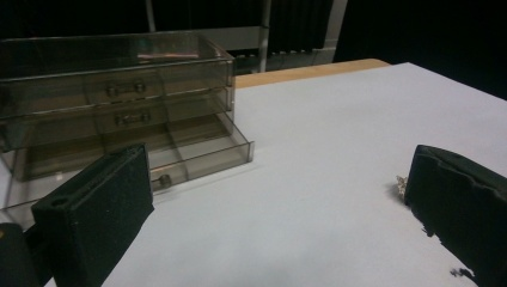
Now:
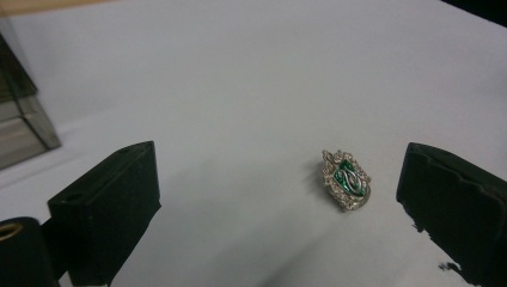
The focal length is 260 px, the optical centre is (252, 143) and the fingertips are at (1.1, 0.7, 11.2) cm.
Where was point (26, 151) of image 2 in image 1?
[234, 162]
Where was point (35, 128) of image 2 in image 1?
[241, 151]
